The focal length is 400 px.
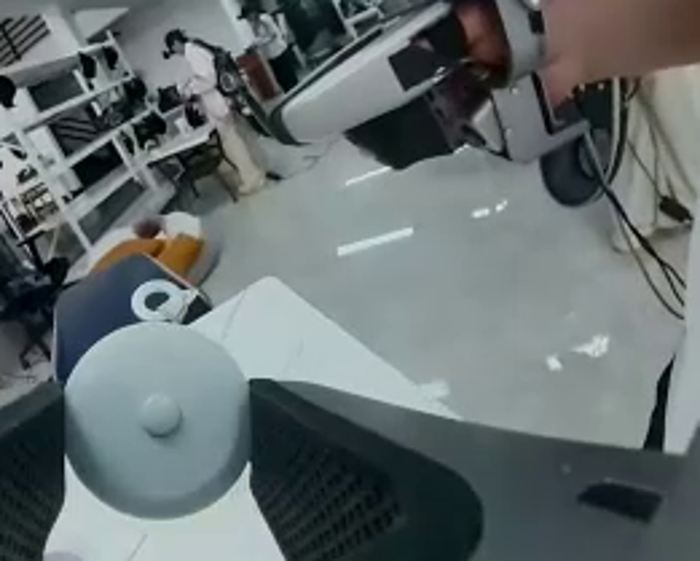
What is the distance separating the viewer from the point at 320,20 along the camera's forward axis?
486.9 cm

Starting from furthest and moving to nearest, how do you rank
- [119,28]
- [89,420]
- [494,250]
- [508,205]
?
1. [119,28]
2. [508,205]
3. [494,250]
4. [89,420]

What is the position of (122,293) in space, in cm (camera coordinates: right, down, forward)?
(-56.3, 5.5, 93.5)

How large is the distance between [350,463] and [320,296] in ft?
6.45

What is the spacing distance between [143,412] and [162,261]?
8.024ft

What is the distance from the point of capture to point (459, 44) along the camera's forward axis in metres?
0.21

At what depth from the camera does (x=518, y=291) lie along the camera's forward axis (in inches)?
67.17

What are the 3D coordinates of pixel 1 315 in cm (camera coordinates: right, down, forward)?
(-204.5, 33.5, 188.4)

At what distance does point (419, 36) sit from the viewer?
0.644ft

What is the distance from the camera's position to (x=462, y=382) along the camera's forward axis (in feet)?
4.81

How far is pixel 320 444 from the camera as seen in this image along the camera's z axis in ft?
0.26

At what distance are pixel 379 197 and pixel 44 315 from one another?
228.4 centimetres

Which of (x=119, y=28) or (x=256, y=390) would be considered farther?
(x=119, y=28)

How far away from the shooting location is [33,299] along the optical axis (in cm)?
197.1

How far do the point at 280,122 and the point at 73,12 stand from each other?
5.16 m

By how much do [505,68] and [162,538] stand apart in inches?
21.02

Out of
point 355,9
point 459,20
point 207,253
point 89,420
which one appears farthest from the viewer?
point 355,9

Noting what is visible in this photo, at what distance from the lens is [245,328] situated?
2.318 feet

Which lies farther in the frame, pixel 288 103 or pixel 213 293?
pixel 213 293

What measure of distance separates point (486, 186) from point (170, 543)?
226.7 cm

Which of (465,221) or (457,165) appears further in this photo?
(457,165)

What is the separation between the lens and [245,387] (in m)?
0.10

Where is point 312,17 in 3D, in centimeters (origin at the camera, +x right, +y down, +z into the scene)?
(-23.7, -342.3, 482.5)
